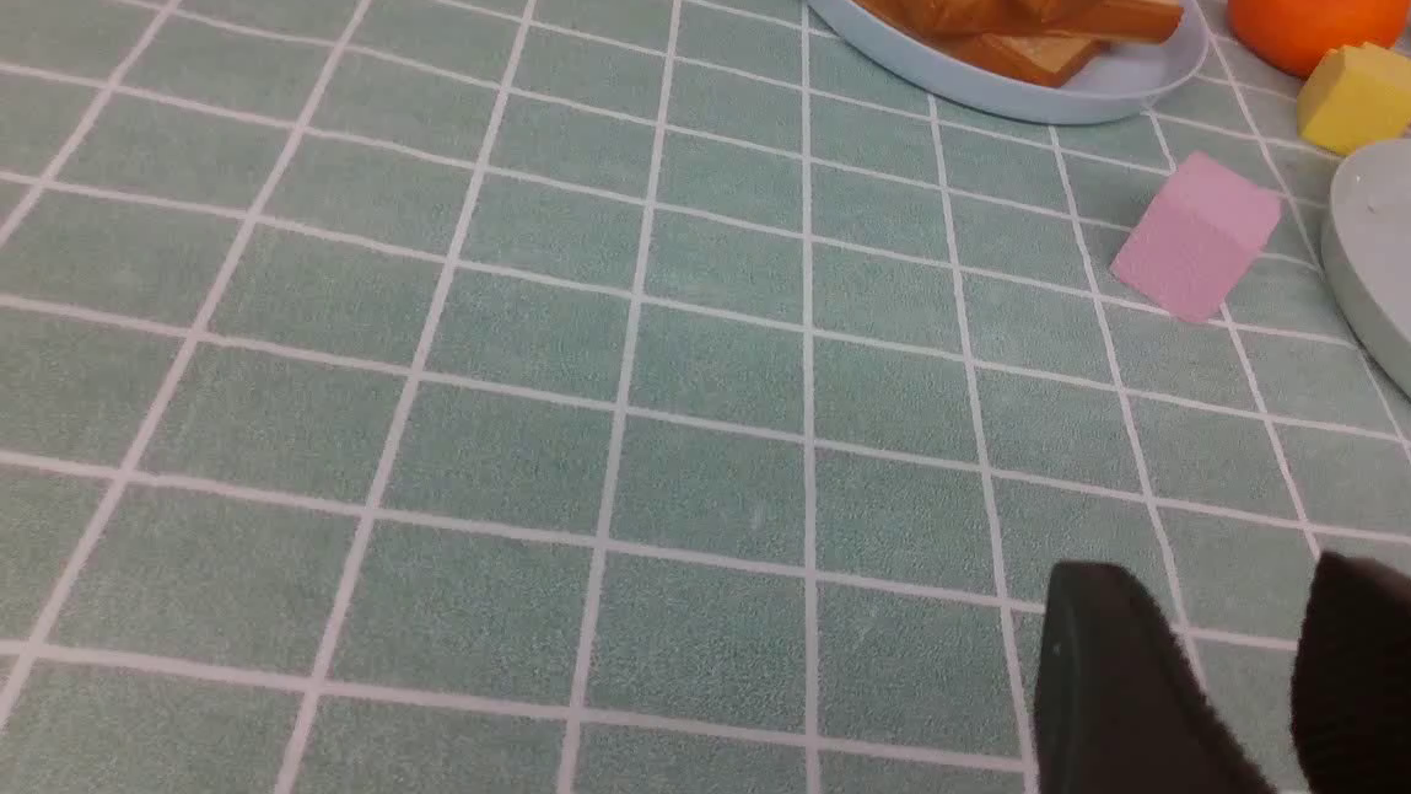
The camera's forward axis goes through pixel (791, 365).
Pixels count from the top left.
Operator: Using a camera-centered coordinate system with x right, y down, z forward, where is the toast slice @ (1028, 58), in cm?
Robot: [8.5, -11.1, 40.2]
